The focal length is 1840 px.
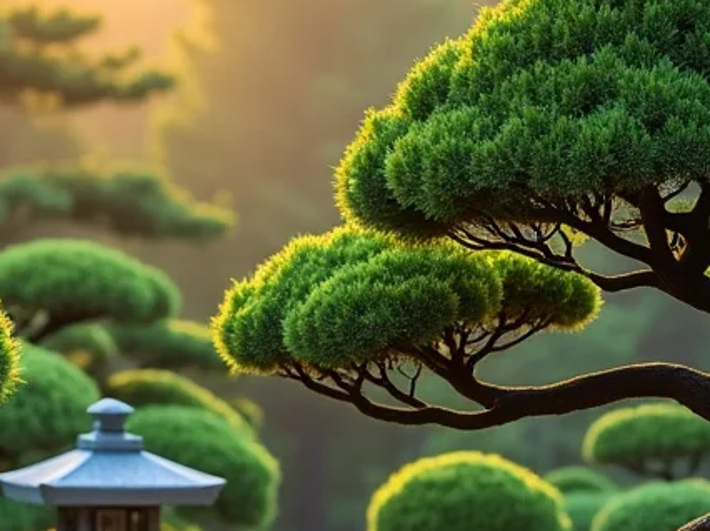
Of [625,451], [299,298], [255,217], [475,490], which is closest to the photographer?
[299,298]

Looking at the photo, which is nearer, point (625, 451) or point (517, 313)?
point (517, 313)

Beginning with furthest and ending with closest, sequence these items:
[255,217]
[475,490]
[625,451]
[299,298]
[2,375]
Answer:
[255,217] > [625,451] > [475,490] > [299,298] > [2,375]

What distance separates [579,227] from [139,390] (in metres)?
8.43

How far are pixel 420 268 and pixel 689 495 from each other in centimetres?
684

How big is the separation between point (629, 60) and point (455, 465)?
6.89 metres

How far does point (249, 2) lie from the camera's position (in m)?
27.4

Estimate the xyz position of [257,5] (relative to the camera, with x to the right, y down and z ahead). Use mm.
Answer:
(-1449, -3845, 27349)

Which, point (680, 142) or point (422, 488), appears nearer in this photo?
point (680, 142)

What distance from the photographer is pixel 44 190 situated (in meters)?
16.1

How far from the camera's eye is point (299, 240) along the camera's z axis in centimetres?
740

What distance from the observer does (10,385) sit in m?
5.43

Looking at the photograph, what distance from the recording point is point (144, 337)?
15117mm

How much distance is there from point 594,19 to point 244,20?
2143cm

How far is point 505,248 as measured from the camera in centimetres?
659

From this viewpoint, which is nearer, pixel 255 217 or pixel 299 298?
pixel 299 298

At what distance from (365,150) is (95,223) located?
11593mm

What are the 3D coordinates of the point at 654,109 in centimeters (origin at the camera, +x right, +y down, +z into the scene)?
(94, -49, 596)

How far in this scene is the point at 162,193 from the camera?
16592mm

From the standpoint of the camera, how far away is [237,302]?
7303mm

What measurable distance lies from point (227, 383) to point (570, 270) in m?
16.4

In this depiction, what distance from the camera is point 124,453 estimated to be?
31.3ft

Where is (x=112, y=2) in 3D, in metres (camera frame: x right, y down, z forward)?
(-5.29, -5.76, 40.07)
